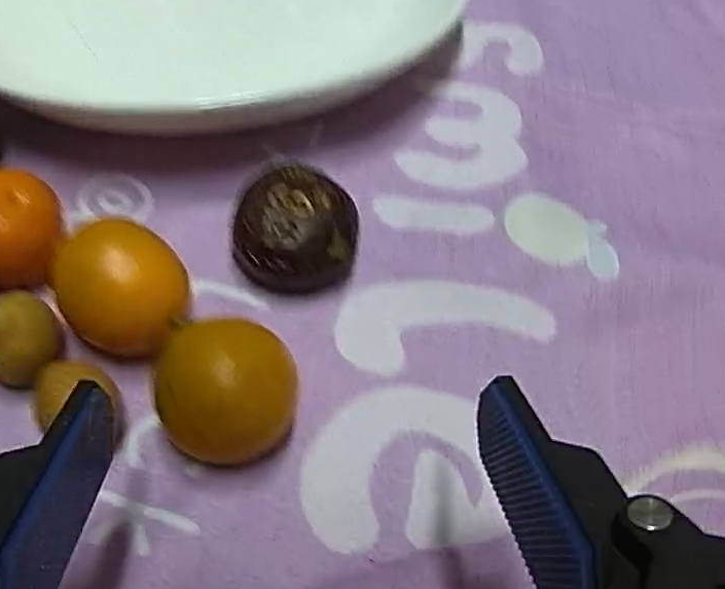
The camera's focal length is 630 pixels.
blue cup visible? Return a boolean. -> false
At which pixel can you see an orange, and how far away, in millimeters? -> (x=224, y=391), 142 mm
